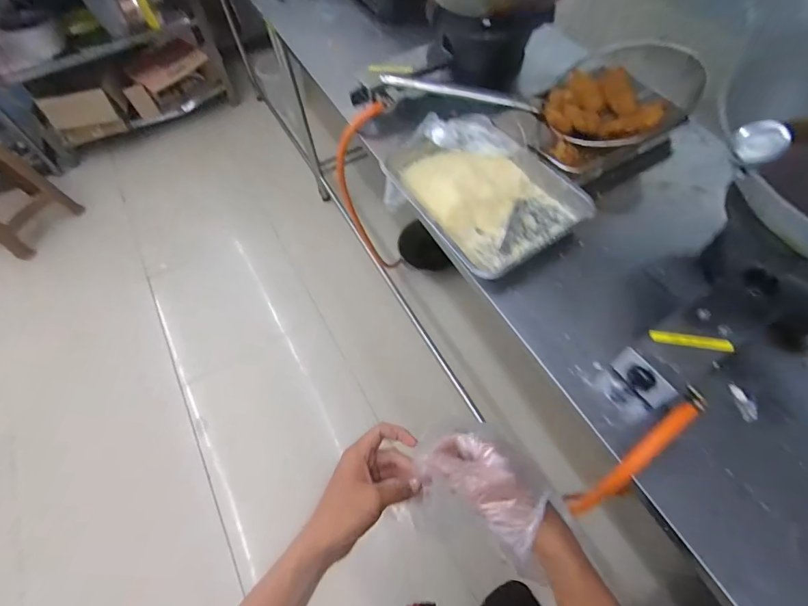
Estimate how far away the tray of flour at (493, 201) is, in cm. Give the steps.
Endpoints: (419, 123), (548, 246)
Actual size ≈ 37.6 cm
Apparent size = sqrt((548 - 419)^2 + (246 - 123)^2) = 178 px
Focal length ≈ 400 px
Distance from the camera = focal length * actual size / apparent size = 400 * 37.6 / 178 = 84.5 cm
